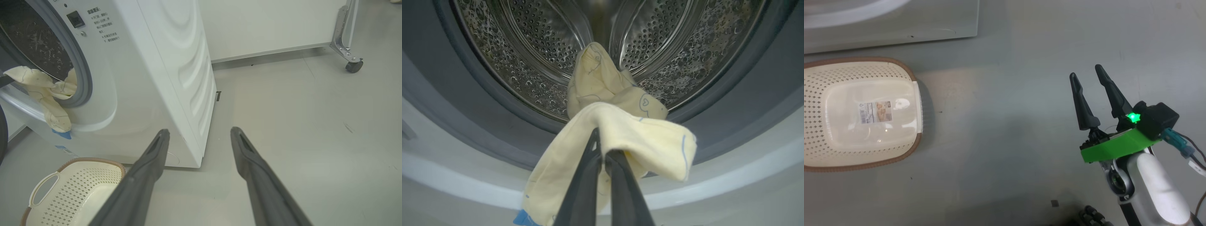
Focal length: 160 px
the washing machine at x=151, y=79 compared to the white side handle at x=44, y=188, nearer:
washing machine
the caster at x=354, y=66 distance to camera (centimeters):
65.3
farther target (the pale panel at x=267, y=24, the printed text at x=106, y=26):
pale panel
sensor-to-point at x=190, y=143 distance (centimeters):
41.6
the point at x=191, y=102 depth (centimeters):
44.0
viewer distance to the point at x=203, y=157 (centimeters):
50.9
